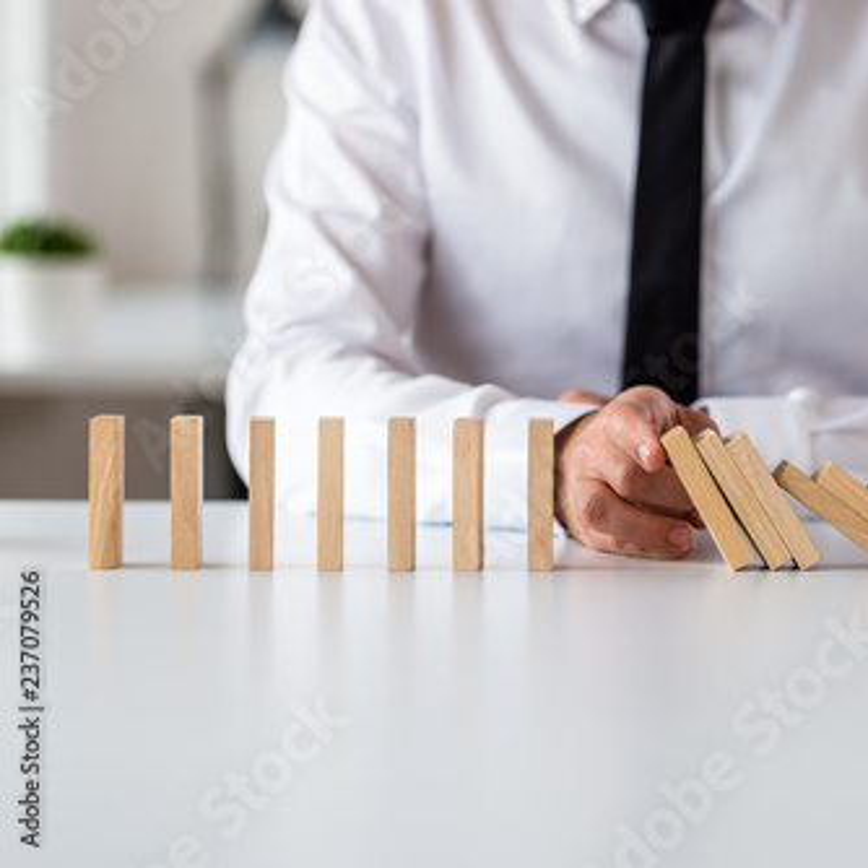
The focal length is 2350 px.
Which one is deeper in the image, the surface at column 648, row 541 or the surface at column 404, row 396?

The surface at column 404, row 396.

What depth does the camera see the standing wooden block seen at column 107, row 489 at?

1.16 m.

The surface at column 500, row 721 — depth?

0.93 m.

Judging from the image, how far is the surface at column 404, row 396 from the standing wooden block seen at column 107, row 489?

0.42 m.

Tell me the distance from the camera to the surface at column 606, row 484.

1.27 m.

